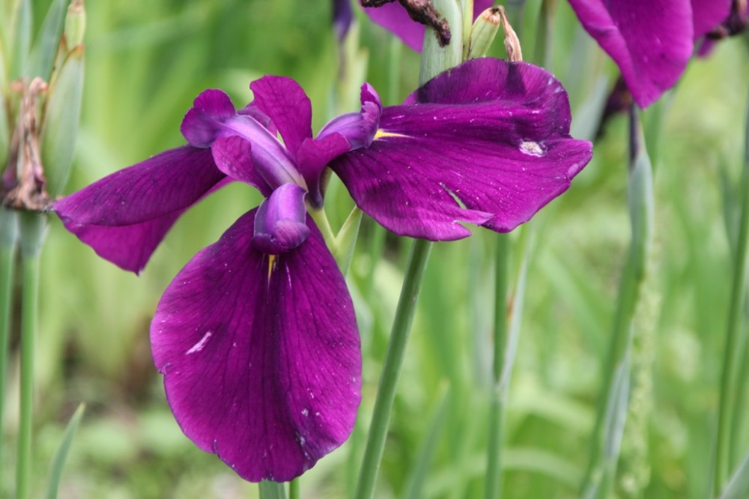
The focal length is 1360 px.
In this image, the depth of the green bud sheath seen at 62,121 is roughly 16.6 inches.
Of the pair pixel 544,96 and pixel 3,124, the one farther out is pixel 3,124.
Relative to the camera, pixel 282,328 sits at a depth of 13.2 inches.
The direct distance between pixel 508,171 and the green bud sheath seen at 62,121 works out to 6.2 inches.
